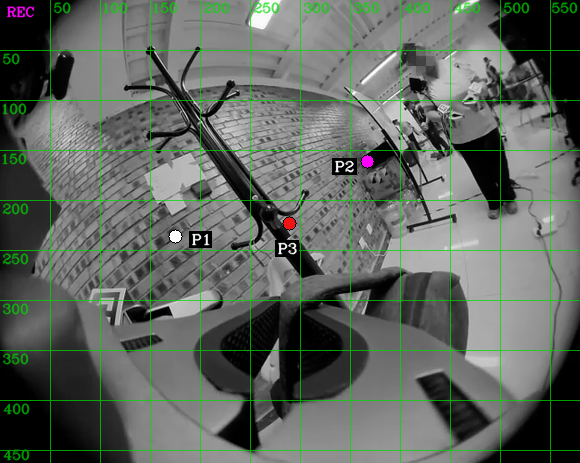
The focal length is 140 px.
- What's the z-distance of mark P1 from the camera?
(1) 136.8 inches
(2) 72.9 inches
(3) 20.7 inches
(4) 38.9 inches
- 3
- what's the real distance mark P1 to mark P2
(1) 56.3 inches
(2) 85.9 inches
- 2
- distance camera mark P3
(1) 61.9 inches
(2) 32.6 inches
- 2
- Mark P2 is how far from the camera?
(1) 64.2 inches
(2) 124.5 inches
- 1
